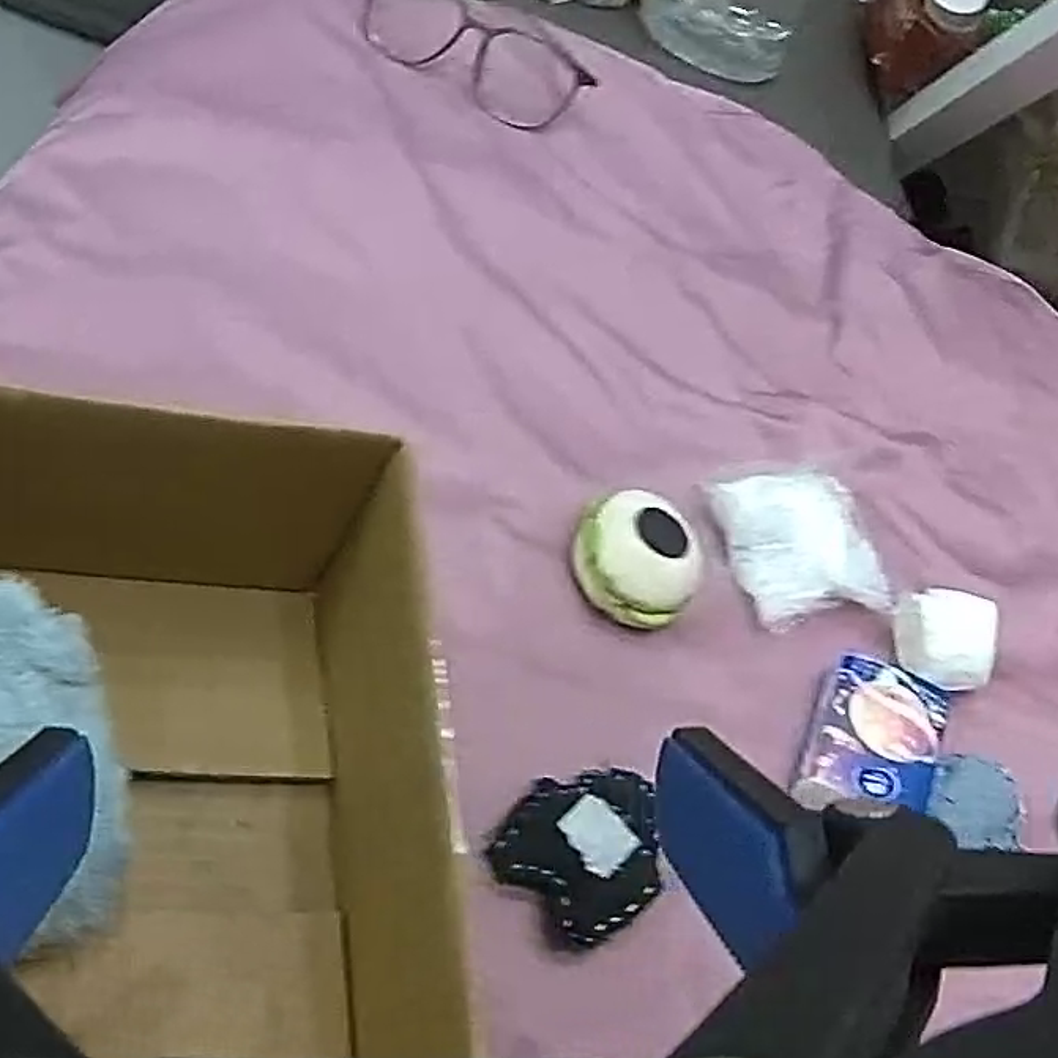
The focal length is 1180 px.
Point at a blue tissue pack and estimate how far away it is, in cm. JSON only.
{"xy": [874, 727], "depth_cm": 42.2}
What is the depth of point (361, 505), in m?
0.372
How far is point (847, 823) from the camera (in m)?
0.101
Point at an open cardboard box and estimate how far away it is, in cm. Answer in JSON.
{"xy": [393, 617], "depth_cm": 33.9}
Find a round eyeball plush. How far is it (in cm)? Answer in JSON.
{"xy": [637, 557], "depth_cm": 44.8}
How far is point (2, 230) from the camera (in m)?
0.488
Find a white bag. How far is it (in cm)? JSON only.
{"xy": [795, 522], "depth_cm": 49.6}
